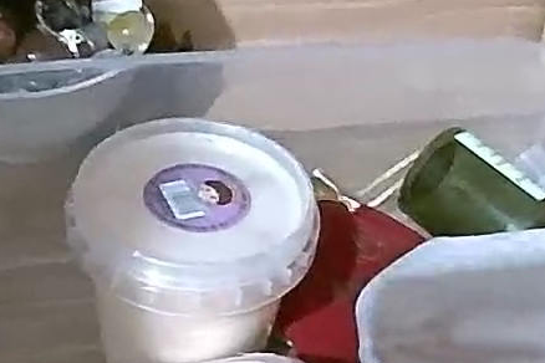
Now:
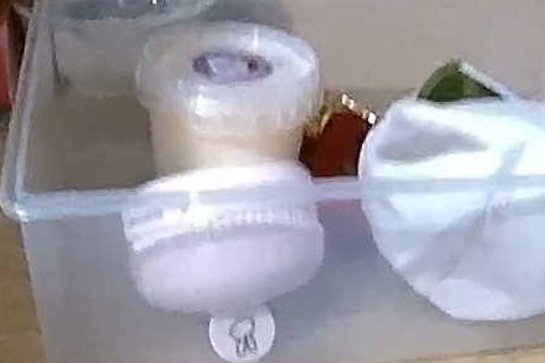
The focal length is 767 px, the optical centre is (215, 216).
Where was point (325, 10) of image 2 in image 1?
[295, 69]
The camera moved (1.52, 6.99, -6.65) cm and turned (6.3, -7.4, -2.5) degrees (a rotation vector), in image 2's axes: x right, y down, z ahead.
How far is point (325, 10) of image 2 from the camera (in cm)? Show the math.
Same point in image 1: (295, 69)
Lens distortion: too large to triangulate
Depth ≈ 31.7 cm
